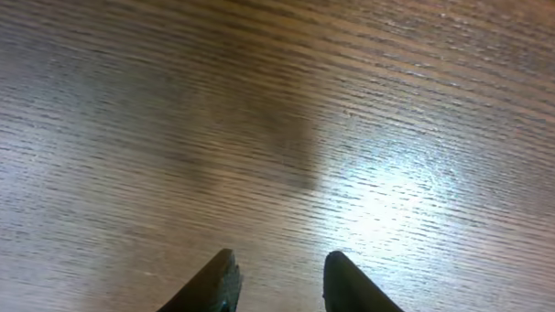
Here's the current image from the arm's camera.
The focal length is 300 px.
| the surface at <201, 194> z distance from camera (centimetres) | 11.1 |
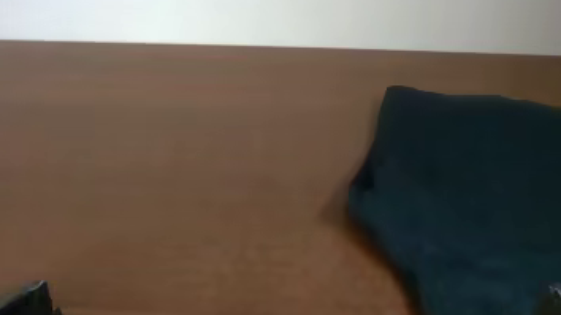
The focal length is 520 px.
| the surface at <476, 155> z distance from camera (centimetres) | 41.8 |
